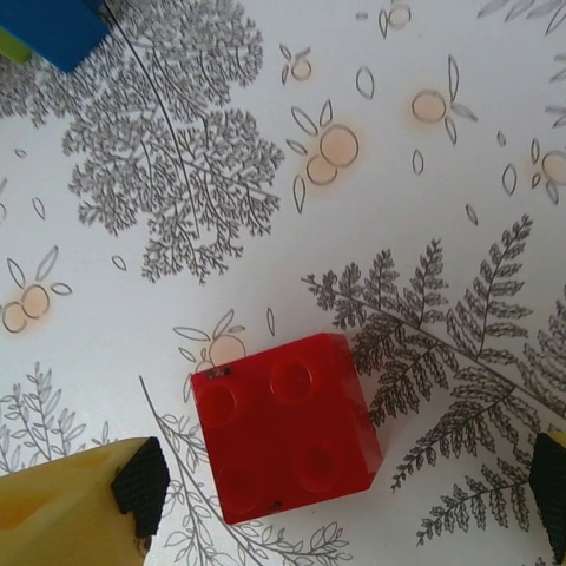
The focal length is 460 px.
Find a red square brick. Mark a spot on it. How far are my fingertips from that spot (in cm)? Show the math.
Where the fingertips would meet: at (350, 458), depth ≈ 9.3 cm
Red square brick: at (284, 425), depth ≈ 8.9 cm
Ahead = object depth - fingertip depth = 8.9 - 9.3 = -0.4 cm
Right of the fingertips ≈ -1.3 cm
Down from the fingertips ≈ -0.8 cm
Straight-line distance = √(ahead² + right² + down²) = √((-0.4)² + (-1.3)² + (-0.8)²) = 1.6 cm
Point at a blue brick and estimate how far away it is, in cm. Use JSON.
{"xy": [40, 26], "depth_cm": 12.1}
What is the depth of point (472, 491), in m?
0.10
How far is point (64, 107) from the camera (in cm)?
13.7
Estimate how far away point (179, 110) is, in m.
0.13
